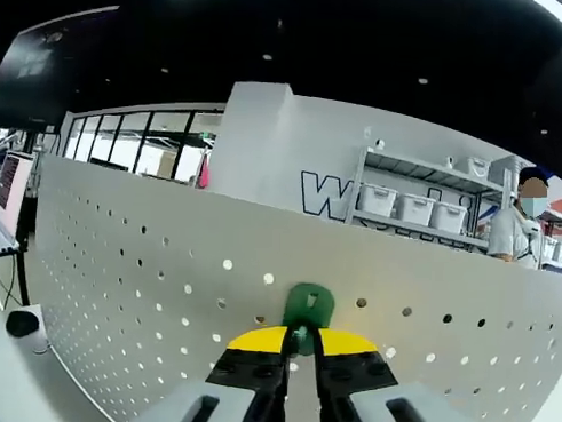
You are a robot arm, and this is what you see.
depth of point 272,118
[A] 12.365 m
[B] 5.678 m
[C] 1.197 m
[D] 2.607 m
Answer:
D
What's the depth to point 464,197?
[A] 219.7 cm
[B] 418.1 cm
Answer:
A
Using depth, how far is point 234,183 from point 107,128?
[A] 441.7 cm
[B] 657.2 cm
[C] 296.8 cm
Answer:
A
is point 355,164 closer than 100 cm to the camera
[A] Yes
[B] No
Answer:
B
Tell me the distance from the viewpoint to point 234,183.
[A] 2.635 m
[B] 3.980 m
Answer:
A
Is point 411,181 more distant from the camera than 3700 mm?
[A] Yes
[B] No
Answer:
B
